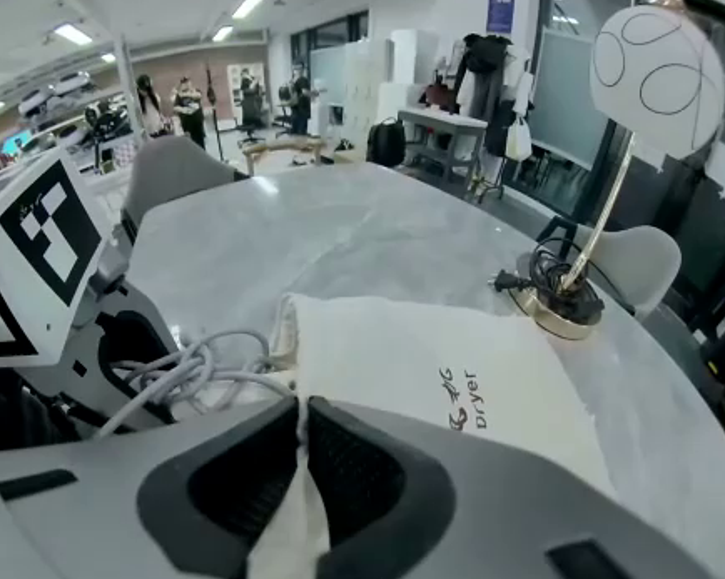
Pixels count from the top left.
Pixel (187, 256) and pixel (381, 90): which is further from the camera?
a) pixel (187, 256)
b) pixel (381, 90)
=> b
Tell me how far into the scene pixel (194, 172) sits, measured from the camera.
a) 39.2 cm
b) 78.3 cm
=> b
Along the viewing direction, how far away is pixel (141, 211)?
a) 148.3 cm
b) 98.1 cm
c) 64.9 cm
=> c
what is distance of pixel (423, 271) to the camera
a) 20.1 cm
b) 11.3 cm
c) 63.5 cm
d) 35.7 cm
=> d
How far away from the viewer does pixel (433, 191) sit?
a) 112.8 cm
b) 58.3 cm
c) 30.1 cm
=> b
distance camera pixel (179, 439)
a) 10.7 cm
b) 3.4 cm
c) 6.0 cm
d) 1.9 cm
=> c
Pixel (423, 271) from pixel (179, 439), distance?
a) 17.2 cm
b) 8.8 cm
c) 4.5 cm
d) 33.6 cm
=> d
How far is pixel (433, 191) from pixel (187, 256)?
a) 25.7 cm
b) 112.9 cm
c) 53.9 cm
d) 12.3 cm
=> c
